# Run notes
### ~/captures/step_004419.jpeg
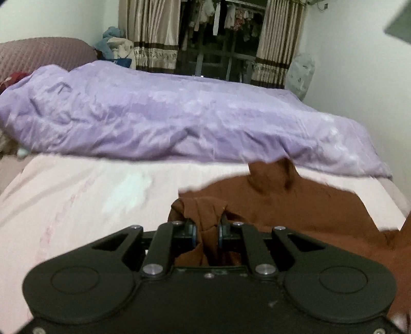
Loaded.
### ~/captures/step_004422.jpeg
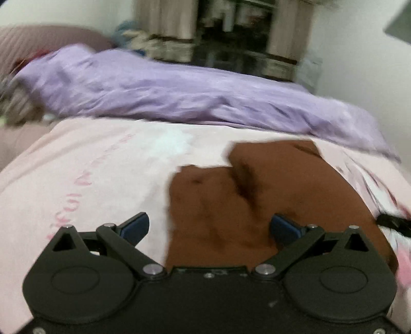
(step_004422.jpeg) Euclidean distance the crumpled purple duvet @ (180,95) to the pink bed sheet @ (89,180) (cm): 42.3
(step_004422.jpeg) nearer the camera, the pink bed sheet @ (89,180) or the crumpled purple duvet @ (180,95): pink bed sheet
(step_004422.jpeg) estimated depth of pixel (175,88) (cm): 68.5
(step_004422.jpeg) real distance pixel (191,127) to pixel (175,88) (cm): 25.4
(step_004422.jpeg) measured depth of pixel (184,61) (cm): 208.5
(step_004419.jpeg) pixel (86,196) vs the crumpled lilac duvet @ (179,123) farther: crumpled lilac duvet @ (179,123)
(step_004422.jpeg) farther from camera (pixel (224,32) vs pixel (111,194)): pixel (224,32)
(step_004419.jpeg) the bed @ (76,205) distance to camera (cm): 33.8
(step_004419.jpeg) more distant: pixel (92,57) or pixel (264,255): pixel (92,57)
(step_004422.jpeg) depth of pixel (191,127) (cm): 54.0
